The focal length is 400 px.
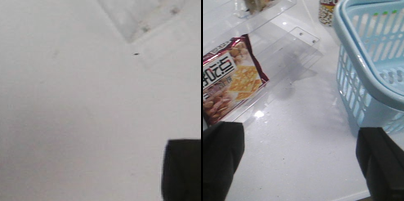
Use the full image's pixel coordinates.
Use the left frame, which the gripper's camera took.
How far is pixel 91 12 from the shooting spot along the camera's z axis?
1.199 feet

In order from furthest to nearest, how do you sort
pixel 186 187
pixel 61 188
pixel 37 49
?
pixel 37 49, pixel 61 188, pixel 186 187

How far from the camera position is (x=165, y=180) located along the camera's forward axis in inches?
4.53

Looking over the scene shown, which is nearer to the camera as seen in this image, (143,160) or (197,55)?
(143,160)

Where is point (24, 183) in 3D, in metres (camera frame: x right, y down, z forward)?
(-0.060, 0.065, 0.318)

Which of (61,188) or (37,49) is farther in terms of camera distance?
(37,49)

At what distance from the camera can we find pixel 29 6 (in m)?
0.359

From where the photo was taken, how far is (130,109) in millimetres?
346

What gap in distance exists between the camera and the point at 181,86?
0.357 metres

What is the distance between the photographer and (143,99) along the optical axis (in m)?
0.349

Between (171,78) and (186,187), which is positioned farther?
(171,78)

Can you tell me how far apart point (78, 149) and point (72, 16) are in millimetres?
121

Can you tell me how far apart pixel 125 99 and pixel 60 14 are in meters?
0.097

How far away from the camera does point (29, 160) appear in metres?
0.323

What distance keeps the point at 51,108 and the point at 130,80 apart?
0.073 m

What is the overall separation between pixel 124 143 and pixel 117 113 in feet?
0.083

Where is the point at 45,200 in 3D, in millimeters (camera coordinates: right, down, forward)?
(-43, 77, 317)

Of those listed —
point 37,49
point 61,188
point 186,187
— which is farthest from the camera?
point 37,49

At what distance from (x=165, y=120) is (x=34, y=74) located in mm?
116

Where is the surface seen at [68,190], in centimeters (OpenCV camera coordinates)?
(-2.5, 6.9, 32.1)

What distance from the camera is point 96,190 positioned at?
0.324 metres

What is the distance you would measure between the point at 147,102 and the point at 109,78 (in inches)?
1.47

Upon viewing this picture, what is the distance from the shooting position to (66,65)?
0.348 m
